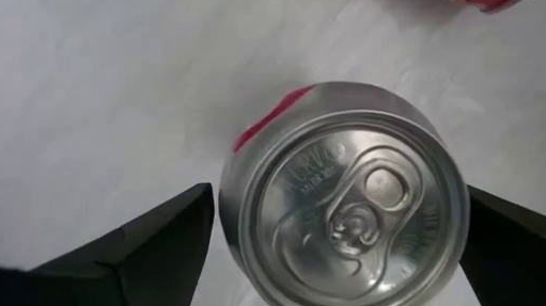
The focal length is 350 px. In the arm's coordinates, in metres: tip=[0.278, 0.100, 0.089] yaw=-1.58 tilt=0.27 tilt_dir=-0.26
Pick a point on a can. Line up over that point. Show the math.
Can: at (343, 193)
Spot straight below the gripper: (326, 205)
Offset right in the picture ≈ -0.001 m
Offset up in the picture ≈ 0.010 m
Picture right, in the arm's axes = (cos(yaw), sin(yaw)) = (cos(-1.58), sin(-1.58)) = (-0.009, -1.000)
Picture up, in the arm's axes = (-sin(yaw), cos(yaw)) = (1.000, -0.009)
Move = offset right × picture right + offset up × picture up = -0.001 × (-0.009, -1.000) + 0.010 × (1.000, -0.009) = (0.010, 0.001) m
Target = tip + move = (0.278, 0.100) + (0.010, 0.001) = (0.288, 0.101) m
Length of the move = √(0.010² + 0.001²) = 0.010 m
Lined up to begin with (within 0.02 m)? 0.010 < 0.02, so yes
